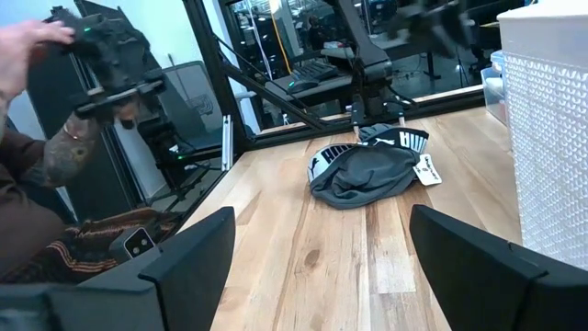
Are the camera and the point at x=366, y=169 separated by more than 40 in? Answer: no
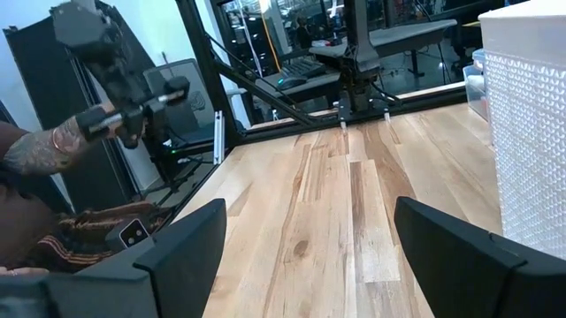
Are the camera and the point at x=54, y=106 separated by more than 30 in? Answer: yes
